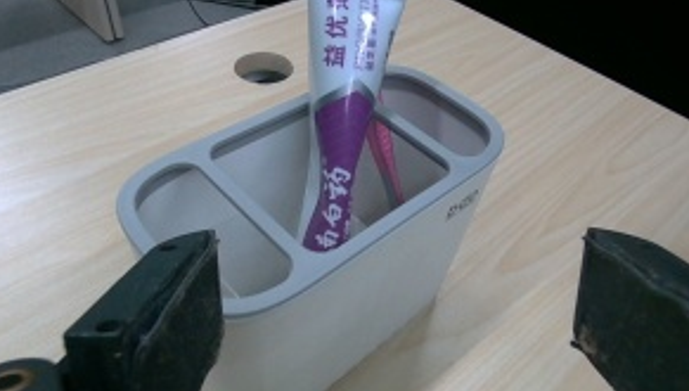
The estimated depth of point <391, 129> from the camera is 22.3cm.
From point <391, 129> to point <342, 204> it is 4.2cm.
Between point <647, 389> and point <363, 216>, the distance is 17.8cm.
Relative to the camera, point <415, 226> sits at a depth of 18.9cm.
